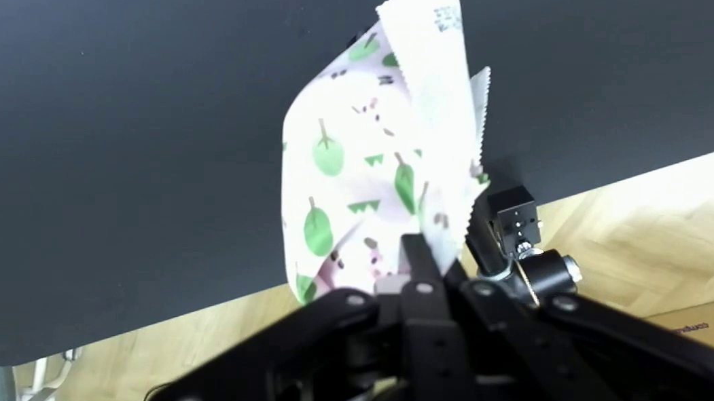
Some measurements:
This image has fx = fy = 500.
[request] Tell me the distance from the viewpoint to point x=568, y=386.
[reply] Somewhere near 87 mm.
[request] Does the gap between the lens and point x=503, y=106 exceed 900 mm?
[reply] no
[request] If you measured straight from point x=503, y=106 to point x=395, y=74 with a ruler, what would you get?
[reply] About 391 mm, straight-line.
[request] How far off is point x=204, y=64 from point x=597, y=24?
[reply] It's about 389 mm.
[request] From where the camera stands, is point x=478, y=35 or point x=395, y=74 closer?
[reply] Point x=395, y=74, by the look of it.
[request] how about point x=267, y=316, is it farther than 3600 mm from the camera
[reply] no
[request] Compute the depth of point x=204, y=64 in camera coordinates.
[reply] About 483 mm from the camera.
[request] Where along the depth axis is point x=597, y=24, counting from the camera?
[reply] The depth is 508 mm.
